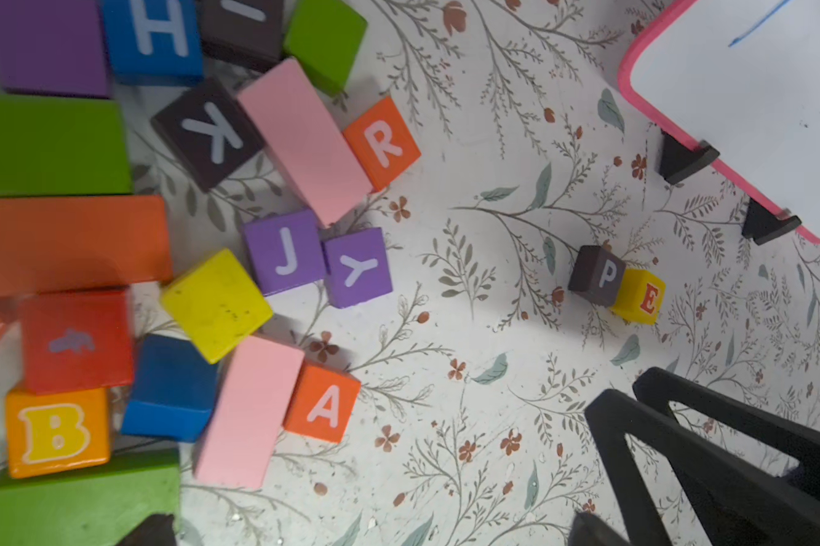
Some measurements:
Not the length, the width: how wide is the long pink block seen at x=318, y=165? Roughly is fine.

3cm

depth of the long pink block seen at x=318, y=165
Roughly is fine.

18cm

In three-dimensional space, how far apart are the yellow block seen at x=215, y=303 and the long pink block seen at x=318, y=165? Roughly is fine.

7cm

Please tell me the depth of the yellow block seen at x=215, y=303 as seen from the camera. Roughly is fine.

15cm

